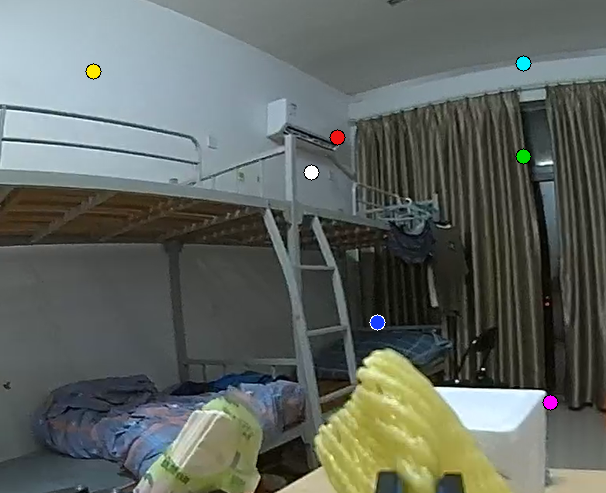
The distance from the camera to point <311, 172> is 3.89 m.
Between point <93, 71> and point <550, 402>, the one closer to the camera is point <93, 71>.
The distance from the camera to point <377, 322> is 4.05 m.
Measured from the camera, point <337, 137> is 4.23 m away.
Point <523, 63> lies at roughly 3.48 m from the camera.
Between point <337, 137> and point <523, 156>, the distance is 1.62 m.
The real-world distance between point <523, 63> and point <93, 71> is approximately 3.15 m.
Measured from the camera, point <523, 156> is 3.40 m away.
